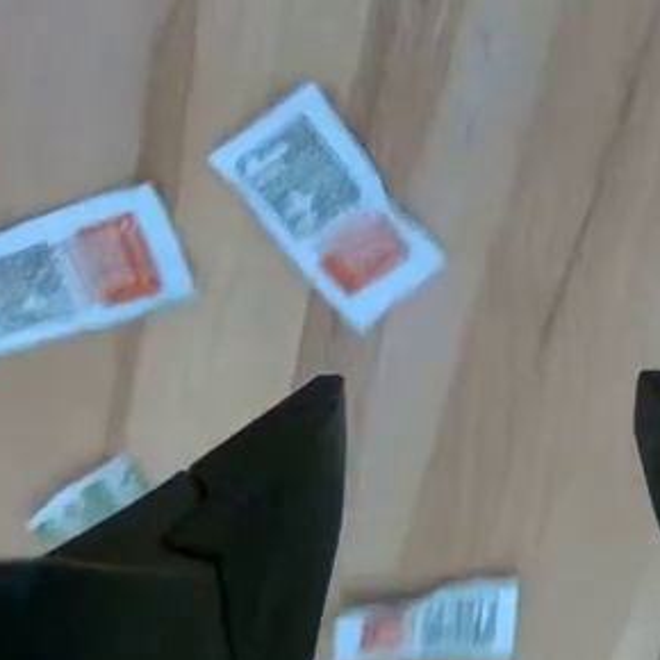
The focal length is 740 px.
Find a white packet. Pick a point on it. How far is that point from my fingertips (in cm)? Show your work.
Where the fingertips would meet: at (486, 397), depth ~ 11.0 cm
White packet: at (299, 167), depth ~ 18.2 cm
Forward = object depth - fingertip depth = 18.2 - 11.0 = 7.2 cm
Right of the fingertips ~ -3.9 cm
Down from the fingertips ~ -4.4 cm
Distance = sqrt(forward**2 + right**2 + down**2) = sqrt(7.2**2 + (-3.9)**2 + (-4.4)**2) = 9.3 cm
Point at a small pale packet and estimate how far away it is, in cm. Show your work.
Position in the image: (449, 627)
Edges: (336, 627), (516, 620)
Span in the image = sqrt((516 - 336)**2 + (627 - 620)**2) = 180 px
Physical span ~ 6.2 cm
Depth = focal length * physical span / span in the image = 740 * 6.2 / 180 = 25.5 cm
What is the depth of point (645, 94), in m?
0.193
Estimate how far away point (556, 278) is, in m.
0.208
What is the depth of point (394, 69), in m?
0.179
